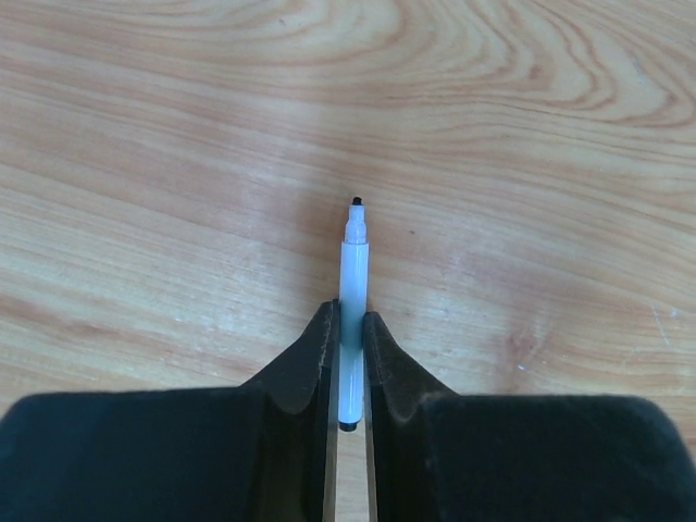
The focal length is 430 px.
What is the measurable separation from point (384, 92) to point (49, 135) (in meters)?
0.107

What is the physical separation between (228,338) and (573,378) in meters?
0.132

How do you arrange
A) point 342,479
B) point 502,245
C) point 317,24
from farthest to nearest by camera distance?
point 342,479 > point 502,245 > point 317,24

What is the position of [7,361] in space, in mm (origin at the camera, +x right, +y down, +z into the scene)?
(-126, 35, 153)

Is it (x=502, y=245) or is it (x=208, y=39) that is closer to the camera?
(x=208, y=39)

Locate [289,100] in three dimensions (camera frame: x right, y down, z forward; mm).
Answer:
(-20, -52, 133)

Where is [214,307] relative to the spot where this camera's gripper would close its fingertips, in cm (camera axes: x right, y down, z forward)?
(-4.9, -0.4, 0.1)

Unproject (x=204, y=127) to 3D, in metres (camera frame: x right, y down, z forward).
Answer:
(-0.048, -0.044, 0.134)

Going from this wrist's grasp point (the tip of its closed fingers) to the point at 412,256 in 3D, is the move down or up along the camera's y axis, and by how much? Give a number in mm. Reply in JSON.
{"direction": "up", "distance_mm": 22}

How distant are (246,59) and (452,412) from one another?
129 millimetres

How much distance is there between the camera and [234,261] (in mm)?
146

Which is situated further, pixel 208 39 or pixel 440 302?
pixel 440 302

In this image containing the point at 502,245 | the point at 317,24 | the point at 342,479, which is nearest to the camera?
the point at 317,24

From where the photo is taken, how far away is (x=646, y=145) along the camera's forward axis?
0.141 meters

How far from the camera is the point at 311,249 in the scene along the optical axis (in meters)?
0.146

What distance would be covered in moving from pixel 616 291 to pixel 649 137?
2.14 inches

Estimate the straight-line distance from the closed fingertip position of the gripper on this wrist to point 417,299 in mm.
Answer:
24

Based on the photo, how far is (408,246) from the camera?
0.481 ft

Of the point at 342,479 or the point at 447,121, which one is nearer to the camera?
the point at 447,121

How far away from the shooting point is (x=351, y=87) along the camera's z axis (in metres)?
0.133

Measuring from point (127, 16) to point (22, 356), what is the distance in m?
0.123

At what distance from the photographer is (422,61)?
131mm

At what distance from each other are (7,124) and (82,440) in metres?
0.145

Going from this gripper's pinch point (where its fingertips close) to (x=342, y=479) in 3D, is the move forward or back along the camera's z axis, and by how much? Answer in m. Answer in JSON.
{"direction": "forward", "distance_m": 0.022}

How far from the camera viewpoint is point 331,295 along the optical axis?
15.0 cm

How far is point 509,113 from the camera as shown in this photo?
136 mm

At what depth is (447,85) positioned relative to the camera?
0.438 ft
